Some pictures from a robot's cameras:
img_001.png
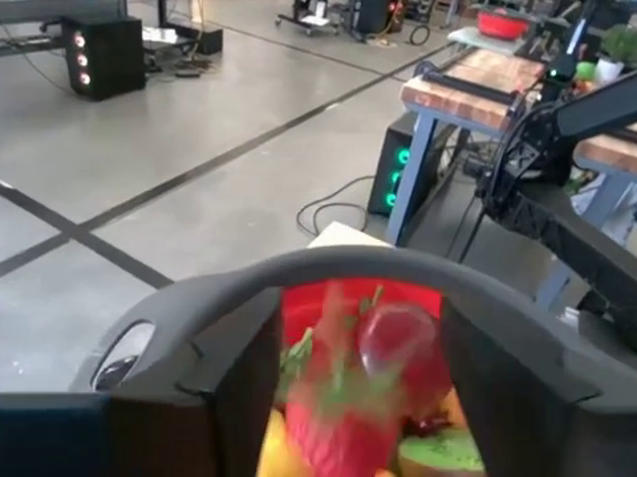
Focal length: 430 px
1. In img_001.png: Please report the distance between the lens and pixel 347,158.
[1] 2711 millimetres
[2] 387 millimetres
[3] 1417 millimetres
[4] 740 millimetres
[1]
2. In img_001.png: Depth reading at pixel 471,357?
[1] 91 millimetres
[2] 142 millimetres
[1]
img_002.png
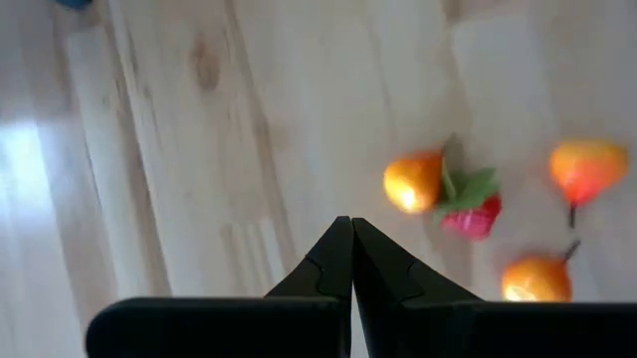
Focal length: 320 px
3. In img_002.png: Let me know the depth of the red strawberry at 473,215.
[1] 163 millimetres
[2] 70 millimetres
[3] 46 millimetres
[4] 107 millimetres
[1]
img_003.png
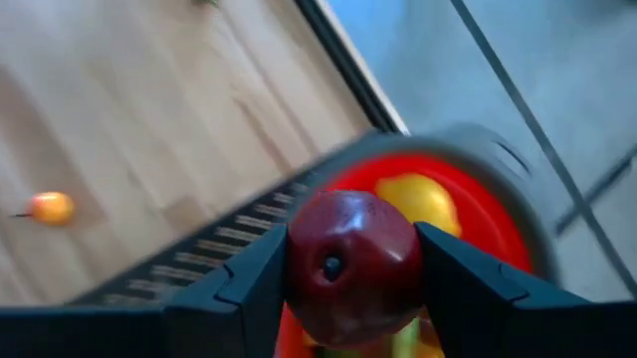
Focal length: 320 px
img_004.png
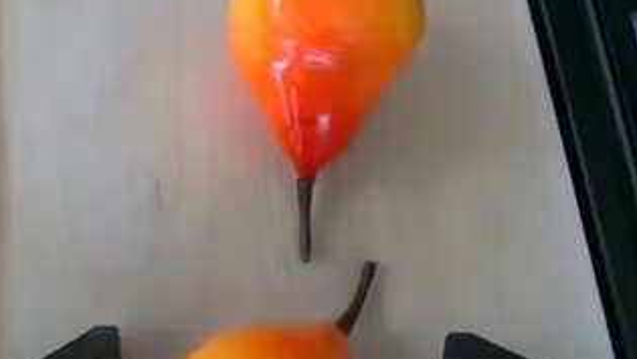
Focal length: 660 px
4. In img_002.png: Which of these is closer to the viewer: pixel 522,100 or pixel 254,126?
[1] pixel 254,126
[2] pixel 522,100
[2]
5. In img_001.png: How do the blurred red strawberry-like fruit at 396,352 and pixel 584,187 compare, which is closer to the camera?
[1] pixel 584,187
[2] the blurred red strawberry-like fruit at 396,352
[2]
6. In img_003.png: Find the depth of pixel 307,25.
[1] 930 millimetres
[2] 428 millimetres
[2]
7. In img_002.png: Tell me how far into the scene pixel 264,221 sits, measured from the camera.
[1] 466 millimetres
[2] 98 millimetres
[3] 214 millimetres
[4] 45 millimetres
[3]
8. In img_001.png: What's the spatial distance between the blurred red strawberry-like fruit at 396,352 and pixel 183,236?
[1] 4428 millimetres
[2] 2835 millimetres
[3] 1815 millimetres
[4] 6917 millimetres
[3]
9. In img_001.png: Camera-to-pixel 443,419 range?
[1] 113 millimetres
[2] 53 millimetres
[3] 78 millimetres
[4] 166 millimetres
[4]
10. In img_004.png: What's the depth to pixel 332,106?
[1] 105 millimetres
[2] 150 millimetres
[1]
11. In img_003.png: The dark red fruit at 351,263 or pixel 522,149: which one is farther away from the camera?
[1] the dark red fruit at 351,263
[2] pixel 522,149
[2]
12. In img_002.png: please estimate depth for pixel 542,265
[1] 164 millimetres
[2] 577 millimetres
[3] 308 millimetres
[1]
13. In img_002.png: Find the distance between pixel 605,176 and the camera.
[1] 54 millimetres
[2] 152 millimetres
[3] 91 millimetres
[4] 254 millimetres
[2]
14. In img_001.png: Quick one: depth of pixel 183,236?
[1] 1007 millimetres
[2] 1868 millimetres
[2]
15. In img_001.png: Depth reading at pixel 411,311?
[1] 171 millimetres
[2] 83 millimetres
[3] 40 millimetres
[1]
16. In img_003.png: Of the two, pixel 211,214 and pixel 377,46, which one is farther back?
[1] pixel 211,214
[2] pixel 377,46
[2]
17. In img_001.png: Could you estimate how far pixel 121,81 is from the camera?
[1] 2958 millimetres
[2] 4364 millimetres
[1]
